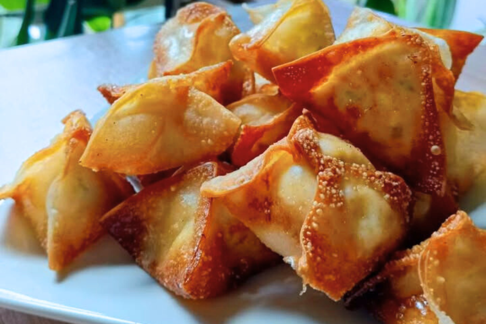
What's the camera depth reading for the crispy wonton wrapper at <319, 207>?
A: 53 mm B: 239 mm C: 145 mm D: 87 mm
B: 239 mm
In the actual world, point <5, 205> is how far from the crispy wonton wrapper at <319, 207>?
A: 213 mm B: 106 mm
B: 106 mm
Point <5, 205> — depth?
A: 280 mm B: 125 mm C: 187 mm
A: 280 mm
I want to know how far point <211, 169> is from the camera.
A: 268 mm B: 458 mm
A: 268 mm
